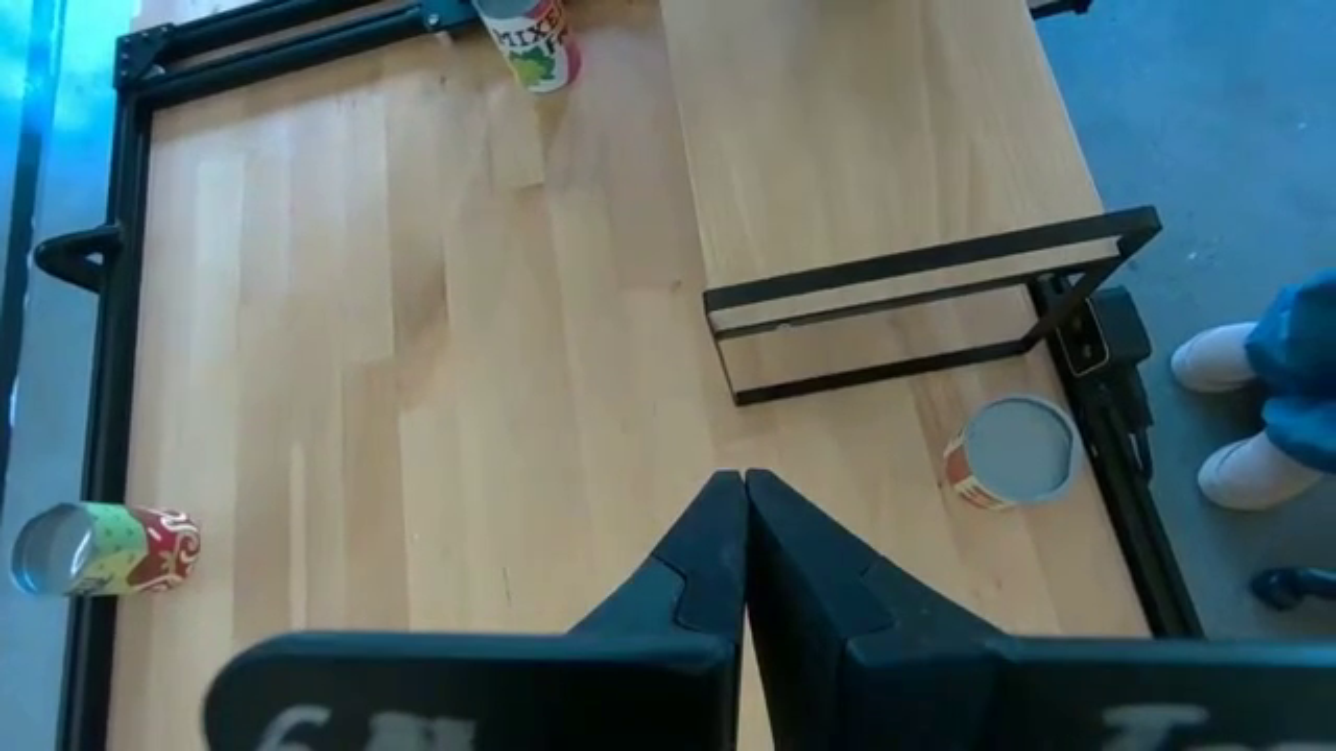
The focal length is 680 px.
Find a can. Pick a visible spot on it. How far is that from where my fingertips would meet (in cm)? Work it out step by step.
Where the fingertips would meet: pixel (736, 501), depth ~ 11.0 cm
Can: pixel (94, 549), depth ~ 44.5 cm
Forward = object depth - fingertip depth = 44.5 - 11.0 = 33.5 cm
Right of the fingertips ~ -39.7 cm
Down from the fingertips ~ 9.2 cm
Straight-line distance = sqrt(forward**2 + right**2 + down**2) = sqrt(33.5**2 + (-39.7)**2 + 9.2**2) = 52.8 cm
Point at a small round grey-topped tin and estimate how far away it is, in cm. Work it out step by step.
Location: (1013, 455)
Opposite edges: (1005, 396), (1017, 504)
Span in the image = sqrt((1017 - 1005)**2 + (504 - 396)**2) = 109 px
Actual span ~ 6.3 cm
Distance from the camera = focal length * actual span / span in the image = 680 * 6.3 / 109 = 39.3 cm
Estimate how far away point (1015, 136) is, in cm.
34.6
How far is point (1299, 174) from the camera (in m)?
1.252
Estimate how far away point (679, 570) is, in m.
0.070
